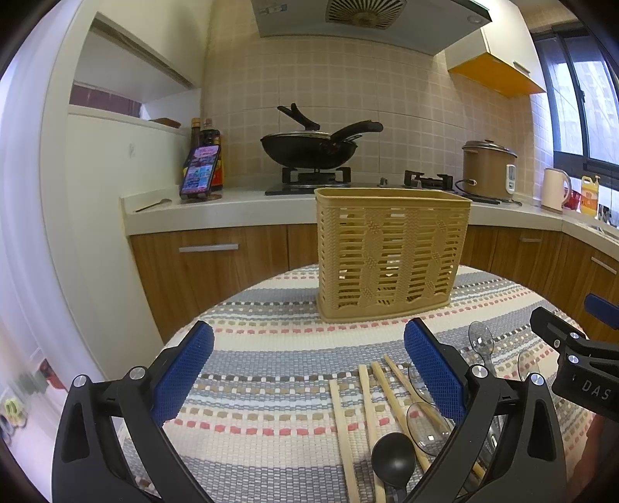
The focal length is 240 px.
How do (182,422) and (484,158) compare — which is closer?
(182,422)

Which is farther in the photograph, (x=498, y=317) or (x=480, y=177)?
(x=480, y=177)

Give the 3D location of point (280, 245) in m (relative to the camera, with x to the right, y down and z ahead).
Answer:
(-0.060, -0.022, 0.497)

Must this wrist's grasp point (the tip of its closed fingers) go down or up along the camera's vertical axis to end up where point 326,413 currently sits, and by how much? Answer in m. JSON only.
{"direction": "down", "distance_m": 0.090}

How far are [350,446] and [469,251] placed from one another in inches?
23.34

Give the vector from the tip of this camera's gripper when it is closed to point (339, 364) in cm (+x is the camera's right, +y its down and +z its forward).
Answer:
(3.0, 6.8, 7.9)

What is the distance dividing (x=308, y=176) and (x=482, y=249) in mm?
568

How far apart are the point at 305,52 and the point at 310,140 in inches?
25.32

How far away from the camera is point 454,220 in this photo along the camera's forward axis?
0.763ft

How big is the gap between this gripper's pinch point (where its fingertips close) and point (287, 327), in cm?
14.2

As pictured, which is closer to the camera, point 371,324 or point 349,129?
point 371,324

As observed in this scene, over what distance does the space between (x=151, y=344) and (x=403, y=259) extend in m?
0.65

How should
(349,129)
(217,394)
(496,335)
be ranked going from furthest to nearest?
(349,129), (496,335), (217,394)

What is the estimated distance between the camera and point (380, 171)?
3.297 ft

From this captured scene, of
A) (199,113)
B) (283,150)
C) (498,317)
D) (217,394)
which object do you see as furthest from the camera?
(199,113)

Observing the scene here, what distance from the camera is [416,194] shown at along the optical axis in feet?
0.95

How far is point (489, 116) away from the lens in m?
0.89

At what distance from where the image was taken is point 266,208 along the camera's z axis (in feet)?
1.49

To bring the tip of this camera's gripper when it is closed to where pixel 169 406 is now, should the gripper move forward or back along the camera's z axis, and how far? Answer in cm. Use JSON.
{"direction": "back", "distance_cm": 7.0}

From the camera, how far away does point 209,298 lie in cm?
53.3

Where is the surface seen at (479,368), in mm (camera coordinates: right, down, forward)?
(60, 39, 60)

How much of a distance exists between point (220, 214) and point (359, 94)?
869 millimetres

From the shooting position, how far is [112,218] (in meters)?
0.39

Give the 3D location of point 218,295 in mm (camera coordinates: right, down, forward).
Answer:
(-214, 93, 532)

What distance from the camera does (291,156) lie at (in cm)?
64.9

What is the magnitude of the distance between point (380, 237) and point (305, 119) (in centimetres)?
57.7

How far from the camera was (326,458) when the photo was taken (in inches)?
4.78
